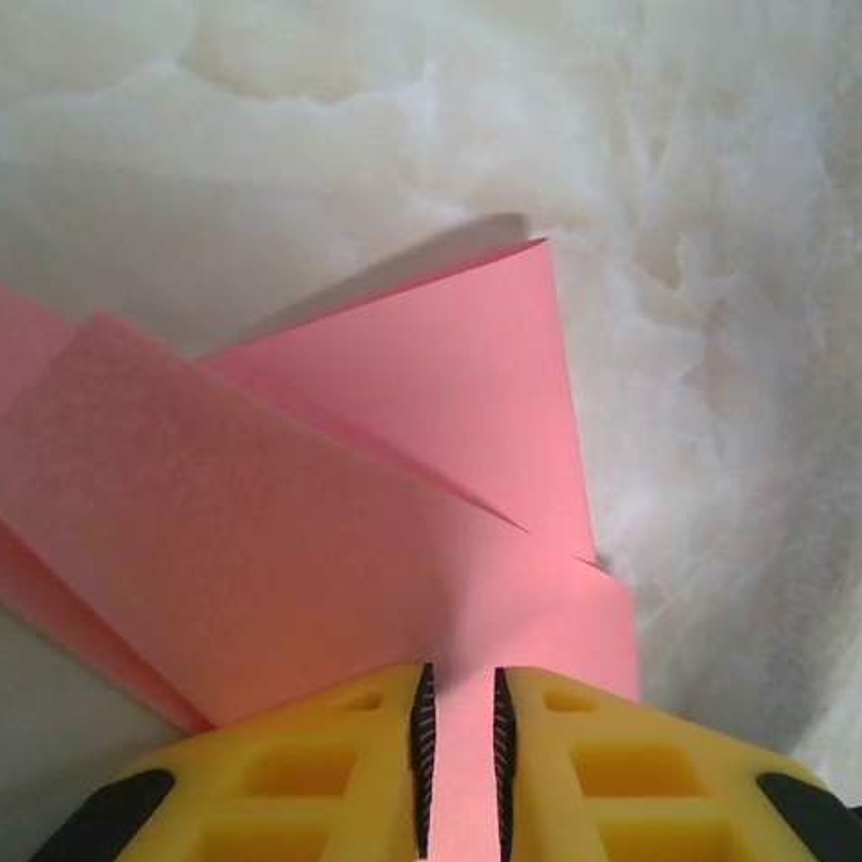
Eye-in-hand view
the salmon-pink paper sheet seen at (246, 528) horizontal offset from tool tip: left 1in
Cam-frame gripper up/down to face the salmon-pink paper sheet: up
